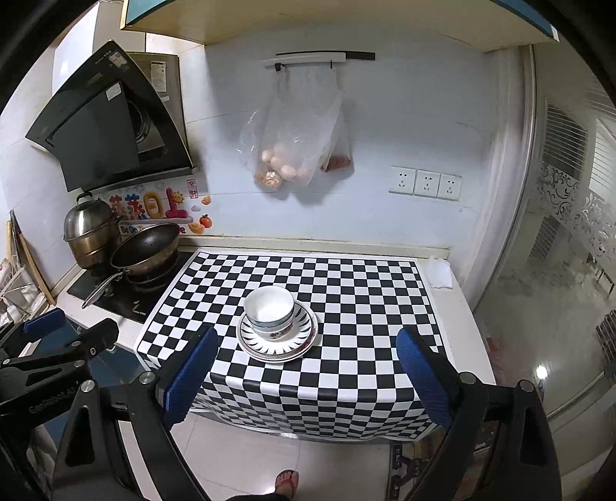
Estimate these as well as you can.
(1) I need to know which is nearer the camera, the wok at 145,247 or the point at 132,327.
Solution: the point at 132,327
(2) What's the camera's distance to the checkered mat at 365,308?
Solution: 64.8 cm
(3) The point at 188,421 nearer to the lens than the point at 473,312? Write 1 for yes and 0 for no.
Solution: 0
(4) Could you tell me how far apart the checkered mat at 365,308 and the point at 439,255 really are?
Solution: 41.3 cm
